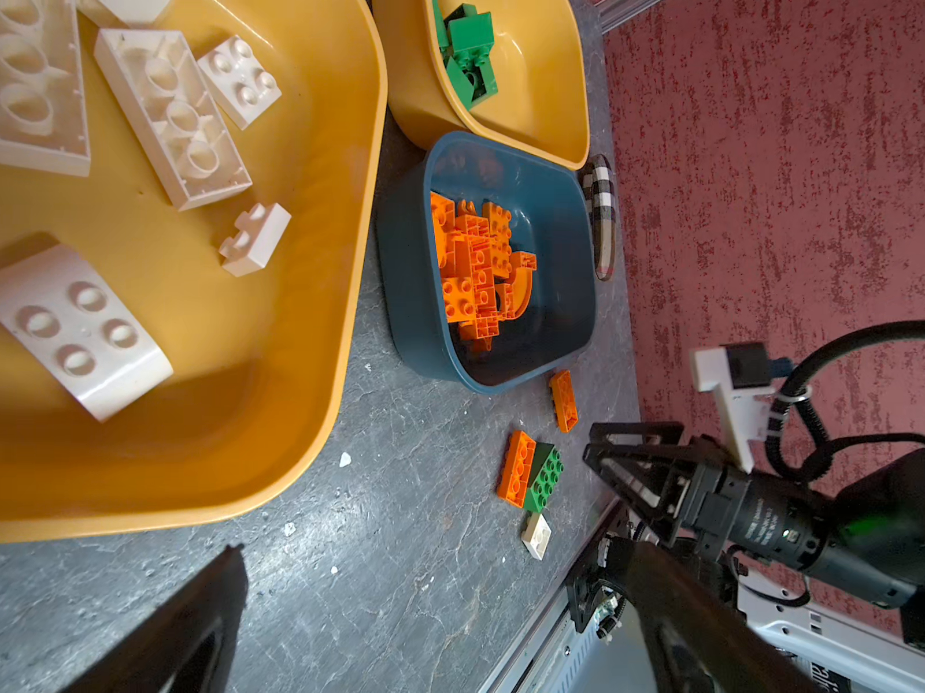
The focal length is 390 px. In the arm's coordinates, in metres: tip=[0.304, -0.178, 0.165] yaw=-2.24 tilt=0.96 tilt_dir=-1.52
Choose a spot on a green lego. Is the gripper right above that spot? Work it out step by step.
Green lego: at (544, 472)
Spot straight below the gripper: (277, 495)
Offset right in the picture ≈ 0.307 m
Offset up in the picture ≈ -0.044 m, ignoring height (the point only appears above the landing spot because of the viewpoint)
Picture right, in the arm's axes = (cos(yaw), sin(yaw)) = (cos(-2.24), sin(-2.24)) = (-0.620, -0.784)
Picture up, in the arm's axes = (-sin(yaw), cos(yaw)) = (0.784, -0.620)
Move = offset right × picture right + offset up × picture up = 0.307 × (-0.620, -0.784) + (-0.044) × (0.784, -0.620) = (-0.225, -0.213) m
Goal = tip + move = (0.304, -0.178) + (-0.225, -0.213) = (0.079, -0.391) m
Distance to move = √((-0.225)² + (-0.213)²) = 0.310 m
Lined up (within 0.02 m)? 0.310 ≥ 0.02, so no
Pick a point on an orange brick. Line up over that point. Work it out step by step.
Orange brick: at (521, 446)
Spot straight below the gripper: (277, 495)
Offset right in the picture ≈ 0.272 m
Offset up in the picture ≈ -0.015 m, ignoring height (the point only appears above the landing spot because of the viewpoint)
Picture right, in the arm's axes = (cos(yaw), sin(yaw)) = (cos(-2.24), sin(-2.24)) = (-0.620, -0.784)
Picture up, in the arm's axes = (-sin(yaw), cos(yaw)) = (0.784, -0.620)
Move = offset right × picture right + offset up × picture up = 0.272 × (-0.620, -0.784) + (-0.015) × (0.784, -0.620) = (-0.180, -0.204) m
Goal = tip + move = (0.304, -0.178) + (-0.180, -0.204) = (0.124, -0.382) m
Distance to move = √((-0.180)² + (-0.204)²) = 0.272 m
Lined up before the move (within 0.02 m)? 0.272 ≥ 0.02, so no
